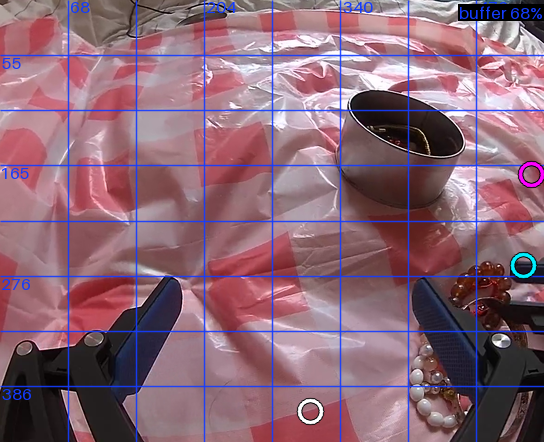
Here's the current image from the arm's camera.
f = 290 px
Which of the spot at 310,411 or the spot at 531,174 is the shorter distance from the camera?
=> the spot at 310,411
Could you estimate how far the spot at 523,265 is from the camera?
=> approximately 13.7 cm
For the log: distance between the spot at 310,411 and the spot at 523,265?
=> approximately 16.3 cm
